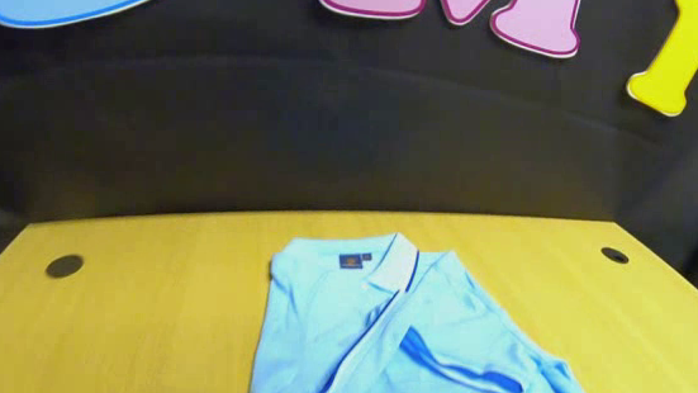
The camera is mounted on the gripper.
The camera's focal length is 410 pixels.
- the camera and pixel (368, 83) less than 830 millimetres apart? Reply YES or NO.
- YES
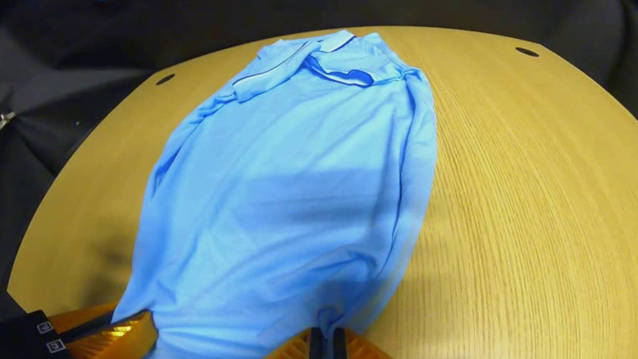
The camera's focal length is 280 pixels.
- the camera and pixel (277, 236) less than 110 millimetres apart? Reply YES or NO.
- NO
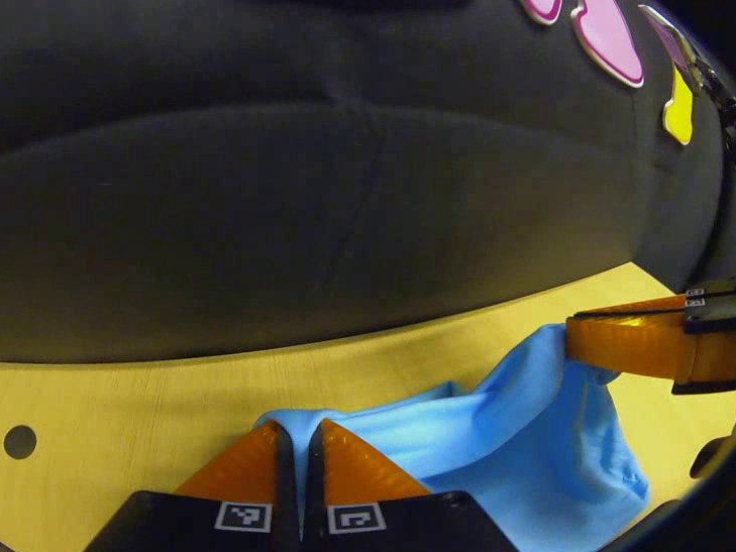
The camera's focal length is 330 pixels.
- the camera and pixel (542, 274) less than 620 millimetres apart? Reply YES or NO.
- YES
